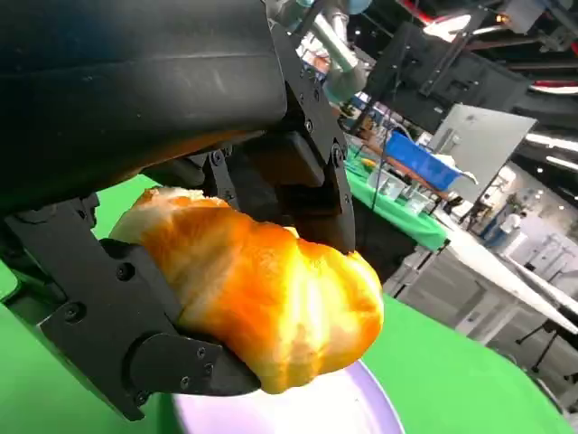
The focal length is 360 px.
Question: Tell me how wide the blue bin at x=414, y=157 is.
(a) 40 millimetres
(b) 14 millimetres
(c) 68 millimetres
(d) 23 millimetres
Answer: (c)

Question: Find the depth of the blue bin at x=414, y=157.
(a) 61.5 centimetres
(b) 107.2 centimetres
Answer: (b)

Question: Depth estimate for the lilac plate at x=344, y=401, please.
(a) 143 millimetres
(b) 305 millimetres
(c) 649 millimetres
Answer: (b)

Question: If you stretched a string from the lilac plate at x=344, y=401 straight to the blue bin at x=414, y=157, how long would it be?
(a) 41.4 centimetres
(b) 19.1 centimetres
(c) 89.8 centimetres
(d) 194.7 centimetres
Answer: (c)

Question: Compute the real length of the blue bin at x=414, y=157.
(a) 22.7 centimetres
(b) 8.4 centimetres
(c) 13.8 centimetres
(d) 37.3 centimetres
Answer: (a)

